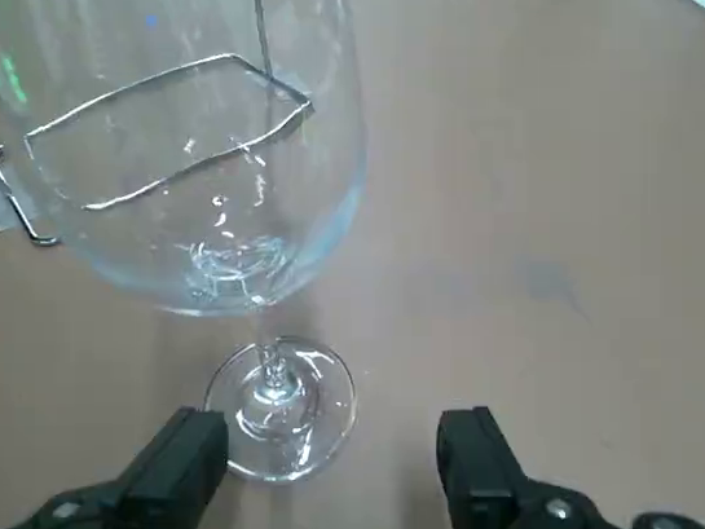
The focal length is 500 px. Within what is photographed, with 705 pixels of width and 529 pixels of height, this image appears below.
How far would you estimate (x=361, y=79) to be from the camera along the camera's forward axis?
0.410m

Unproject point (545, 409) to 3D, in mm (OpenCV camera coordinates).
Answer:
(87, 66, 223)

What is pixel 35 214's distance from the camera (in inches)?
12.27

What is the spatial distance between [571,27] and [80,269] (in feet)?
1.519

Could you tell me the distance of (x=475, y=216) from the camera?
304 mm

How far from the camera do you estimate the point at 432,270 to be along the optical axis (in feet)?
0.911

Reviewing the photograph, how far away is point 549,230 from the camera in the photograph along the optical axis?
0.970 feet

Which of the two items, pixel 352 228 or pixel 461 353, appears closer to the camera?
pixel 461 353

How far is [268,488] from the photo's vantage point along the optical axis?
205 mm

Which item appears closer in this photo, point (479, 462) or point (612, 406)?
point (479, 462)

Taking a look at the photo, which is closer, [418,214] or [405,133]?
[418,214]

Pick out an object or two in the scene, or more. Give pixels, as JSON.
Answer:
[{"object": "goblet", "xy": [228, 168]}]

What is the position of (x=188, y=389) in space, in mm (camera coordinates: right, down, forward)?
(-76, 58, 234)

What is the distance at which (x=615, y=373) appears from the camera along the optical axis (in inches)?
9.20

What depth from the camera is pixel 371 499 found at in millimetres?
201

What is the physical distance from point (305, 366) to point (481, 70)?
30.6 cm

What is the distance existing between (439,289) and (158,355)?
0.147 m

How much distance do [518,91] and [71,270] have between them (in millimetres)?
342
